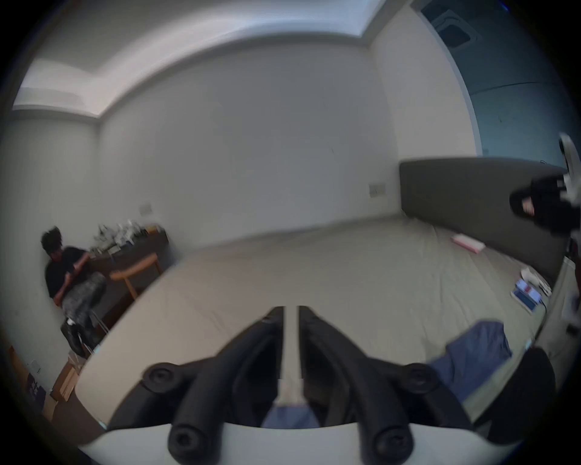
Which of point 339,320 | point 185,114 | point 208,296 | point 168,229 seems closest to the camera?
point 339,320

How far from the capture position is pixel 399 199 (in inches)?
55.67

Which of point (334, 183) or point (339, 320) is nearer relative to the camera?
point (339, 320)

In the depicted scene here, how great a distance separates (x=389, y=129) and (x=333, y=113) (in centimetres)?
55.9

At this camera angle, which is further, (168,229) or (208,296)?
(168,229)

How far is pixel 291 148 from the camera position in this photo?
125.1 centimetres

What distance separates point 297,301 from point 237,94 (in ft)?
5.127

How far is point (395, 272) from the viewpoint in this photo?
637mm

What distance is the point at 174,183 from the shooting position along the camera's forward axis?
49.23 inches

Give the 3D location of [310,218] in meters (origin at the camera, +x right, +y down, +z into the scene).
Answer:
(0.164, -0.121, 1.419)

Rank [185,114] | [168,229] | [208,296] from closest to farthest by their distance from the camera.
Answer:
[208,296] → [185,114] → [168,229]

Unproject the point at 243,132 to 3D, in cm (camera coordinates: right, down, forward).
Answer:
(-37.3, -80.0, 118.9)

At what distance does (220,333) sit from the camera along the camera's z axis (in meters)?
0.478

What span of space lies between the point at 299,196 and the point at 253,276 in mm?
781

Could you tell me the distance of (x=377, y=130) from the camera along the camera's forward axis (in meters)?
1.230

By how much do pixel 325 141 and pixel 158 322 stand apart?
1.579 m

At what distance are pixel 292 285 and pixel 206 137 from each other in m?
1.315

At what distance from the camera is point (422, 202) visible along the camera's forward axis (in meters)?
1.096

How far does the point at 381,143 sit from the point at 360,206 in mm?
624

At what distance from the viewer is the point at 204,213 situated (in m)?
1.345

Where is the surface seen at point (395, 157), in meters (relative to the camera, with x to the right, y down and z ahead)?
(0.969, -0.703, 1.302)

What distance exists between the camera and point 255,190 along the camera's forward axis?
52.22 inches
